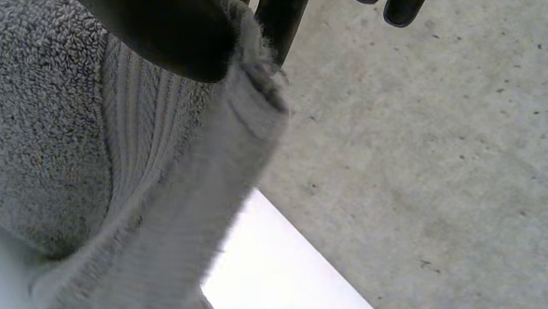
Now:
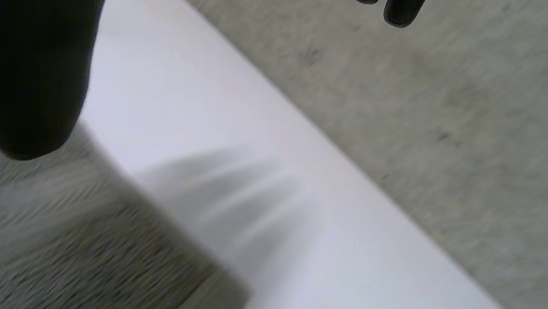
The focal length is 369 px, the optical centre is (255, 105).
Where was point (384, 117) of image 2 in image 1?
[374, 244]
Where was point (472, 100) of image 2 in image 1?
[444, 232]
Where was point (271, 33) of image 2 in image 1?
[277, 167]
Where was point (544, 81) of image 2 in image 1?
[500, 219]
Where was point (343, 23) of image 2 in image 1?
[335, 163]
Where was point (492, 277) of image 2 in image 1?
out of view
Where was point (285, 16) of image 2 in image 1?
[288, 154]
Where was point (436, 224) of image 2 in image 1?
out of view
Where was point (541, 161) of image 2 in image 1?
[508, 290]
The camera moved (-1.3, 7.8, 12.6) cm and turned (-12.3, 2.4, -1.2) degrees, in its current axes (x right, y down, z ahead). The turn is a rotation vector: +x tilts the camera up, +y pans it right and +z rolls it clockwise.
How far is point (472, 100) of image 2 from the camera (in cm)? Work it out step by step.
In image 1: (444, 232)
Lens distortion: small
Corrected for the turn = (444, 232) rotated by (12.3, -2.4, 1.2) degrees = (415, 150)
Shift in x = 415 - 472 = -57 px
Pixels from centre = 415 - 255 = 160 px
Depth = (focal length × move right - pixels from centre × move ahead) / shift = (369 × (-1.3) - 160 × 12.6) / (-57) = (-479.7 - 2016) / (-57) = -2495.7 / (-57) = 43.8 cm
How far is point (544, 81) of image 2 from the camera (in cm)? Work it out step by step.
In image 1: (500, 219)
Lens distortion: small
Corrected for the turn = (500, 219) rotated by (12.3, -2.4, 1.2) degrees = (467, 139)
Shift in x = 467 - 544 = -77 px
Pixels from centre = 467 - 255 = 212 px
Depth = (focal length × move right - pixels from centre × move ahead) / shift = (369 × (-1.3) - 212 × 12.6) / (-77) = (-479.7 - 2671.2) / (-77) = -3150.9 / (-77) = 40.9 cm
